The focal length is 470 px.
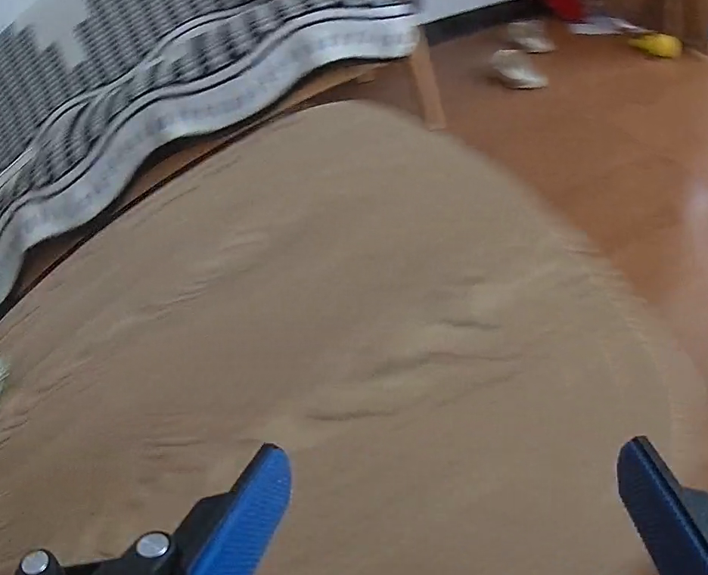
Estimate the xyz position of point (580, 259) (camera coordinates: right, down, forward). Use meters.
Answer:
(0.122, -0.017, 0.231)

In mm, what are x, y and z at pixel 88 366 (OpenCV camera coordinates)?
(-221, 57, 331)

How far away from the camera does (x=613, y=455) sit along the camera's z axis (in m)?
0.16

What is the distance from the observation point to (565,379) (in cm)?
18.9

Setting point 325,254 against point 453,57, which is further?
point 453,57

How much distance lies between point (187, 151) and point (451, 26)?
1.35 meters

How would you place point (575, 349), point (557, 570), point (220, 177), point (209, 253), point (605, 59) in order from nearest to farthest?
point (557, 570) < point (575, 349) < point (209, 253) < point (220, 177) < point (605, 59)

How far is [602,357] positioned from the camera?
0.19 metres

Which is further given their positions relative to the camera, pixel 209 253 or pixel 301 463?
pixel 209 253

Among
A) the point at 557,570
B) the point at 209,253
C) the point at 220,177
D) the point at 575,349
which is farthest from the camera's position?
the point at 220,177

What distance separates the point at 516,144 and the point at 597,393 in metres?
1.02

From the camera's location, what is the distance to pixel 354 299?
0.880 ft

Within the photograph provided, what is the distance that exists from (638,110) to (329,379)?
4.048 feet

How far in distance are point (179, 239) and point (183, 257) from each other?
1.28 inches

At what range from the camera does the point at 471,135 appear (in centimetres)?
116.1

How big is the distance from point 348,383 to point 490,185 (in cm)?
16.4

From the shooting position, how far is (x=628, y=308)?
0.658 feet

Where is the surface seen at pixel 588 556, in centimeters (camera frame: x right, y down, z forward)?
(8.4, 10.1, 13.6)

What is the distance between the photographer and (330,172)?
1.236ft

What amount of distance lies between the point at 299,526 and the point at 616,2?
81.99 inches

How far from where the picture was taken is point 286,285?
29.9 cm

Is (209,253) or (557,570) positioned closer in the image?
(557,570)

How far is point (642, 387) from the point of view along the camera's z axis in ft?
0.56
